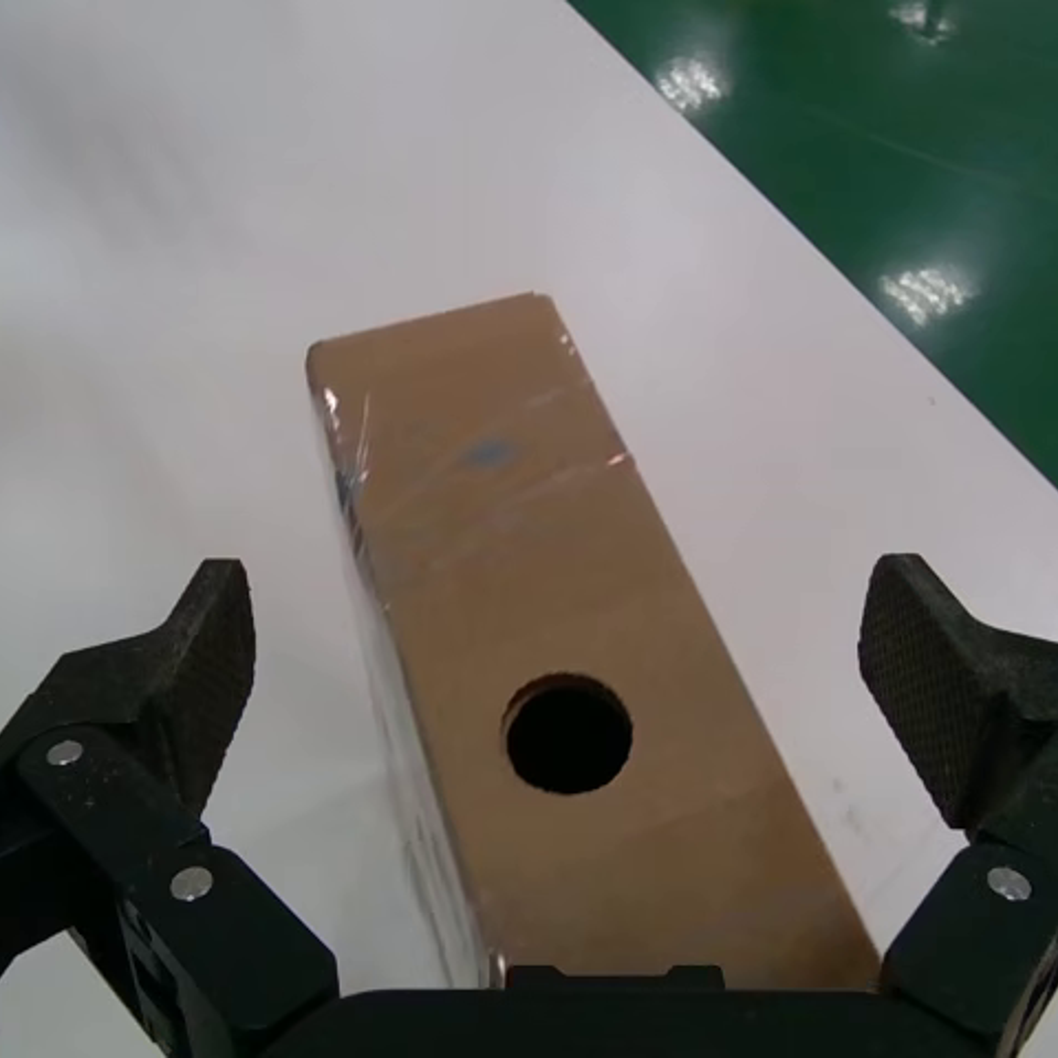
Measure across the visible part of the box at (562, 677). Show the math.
Physical size ~ 4.9 cm
Edge pixels: (425, 744), (705, 610)
Apparent size = sqrt((705 - 425)**2 + (744 - 610)**2) = 310 px
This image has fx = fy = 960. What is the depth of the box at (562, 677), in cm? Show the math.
Depth = focal length * physical size / apparent size = 960 * 4.9 / 310 = 15.2 cm
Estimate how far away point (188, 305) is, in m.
0.52
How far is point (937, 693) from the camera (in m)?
0.13
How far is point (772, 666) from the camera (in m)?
0.40
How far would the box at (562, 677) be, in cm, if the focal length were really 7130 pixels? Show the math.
Depth = focal length * physical size / apparent size = 7130 * 4.9 / 310 = 112.7 cm
